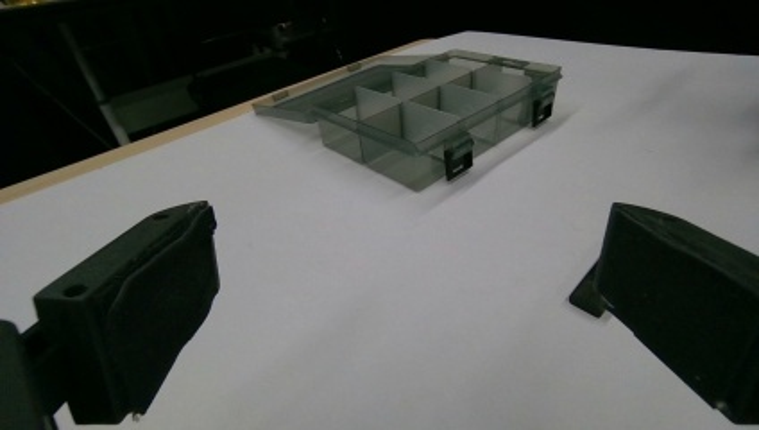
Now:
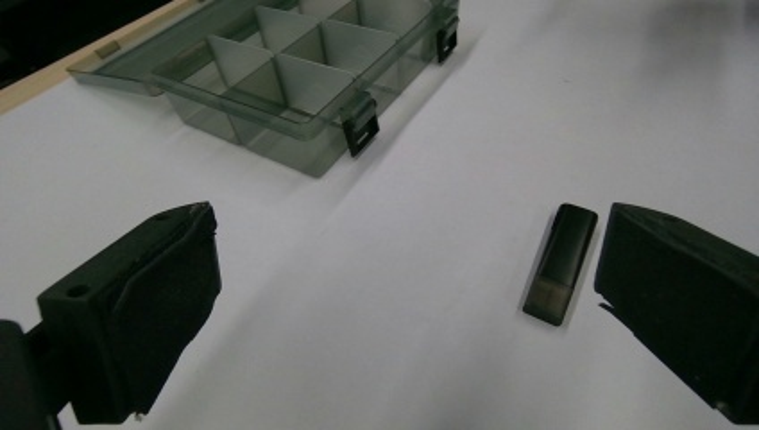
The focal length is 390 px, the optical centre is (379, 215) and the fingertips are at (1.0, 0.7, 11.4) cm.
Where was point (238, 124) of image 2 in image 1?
[366, 146]
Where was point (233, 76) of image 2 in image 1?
[367, 114]
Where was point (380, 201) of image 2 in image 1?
[463, 214]
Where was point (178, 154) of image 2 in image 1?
[312, 167]
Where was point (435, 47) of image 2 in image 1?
[531, 114]
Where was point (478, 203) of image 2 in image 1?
[546, 225]
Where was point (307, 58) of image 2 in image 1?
[425, 105]
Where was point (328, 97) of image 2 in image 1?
[436, 130]
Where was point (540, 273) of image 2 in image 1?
[590, 276]
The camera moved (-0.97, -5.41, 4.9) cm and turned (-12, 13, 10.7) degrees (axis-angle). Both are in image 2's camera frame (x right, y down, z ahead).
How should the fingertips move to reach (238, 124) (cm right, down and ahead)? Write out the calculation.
Same point in image 1: (366, 146)
Lens distortion: small
With the camera's turn undone = (366, 146) rotated by (12, -13, -10.7) degrees = (249, 66)
Disparity in y = 66 − 124 = -58 px
Pixels from centre = 66 − 215 = -149 px
Depth = (focal length × move down − pixels from centre × move ahead) / disparity = (390 × (-5.41) − (-149) × 4.9) / (-58) = (-2109.9 − (-730.1)) / (-58) = -1379.8 / (-58) = 23.8 cm
Right of the camera = (x − centre x) × depth / focal length = (238 − 379) × 23.8 / 390 = -8.6 cm
Down from the camera = (y − centre y) × depth / focal length = (124 − 215) × 23.8 / 390 = -5.6 cm
Offset = (right, down, depth) − fingertips = (-8.6, -5.6, 23.8) − (1.0, 0.7, 11.4) = (-9.6, -6.3, 12.4) cm
Is that point where the fingertips would close? no
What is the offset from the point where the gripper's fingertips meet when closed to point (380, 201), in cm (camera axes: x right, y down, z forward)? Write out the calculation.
Same point in image 1: (463, 214)
Lens distortion: small
With the camera's turn undone = (463, 214) rotated by (12, -13, -10.7) degrees = (365, 125)
Disparity in y = 125 − 201 = -76 px
Pixels from centre = 125 − 215 = -90 px
Depth = (focal length × move down − pixels from centre × move ahead) / disparity = (390 × (-5.41) − (-90) × 4.9) / (-76) = (-2109.9 − (-441)) / (-76) = -1668.9 / (-76) = 22.0 cm
Right of the camera = (x − centre x) × depth / focal length = (380 − 379) × 22.0 / 390 = 0.1 cm
Down from the camera = (y − centre y) × depth / focal length = (201 − 215) × 22.0 / 390 = -0.8 cm
Offset = (right, down, depth) − fingertips = (0.1, -0.8, 22.0) − (1.0, 0.7, 11.4) = (-0.9, -1.5, 10.6) cm
Is that point where the fingertips would close? no
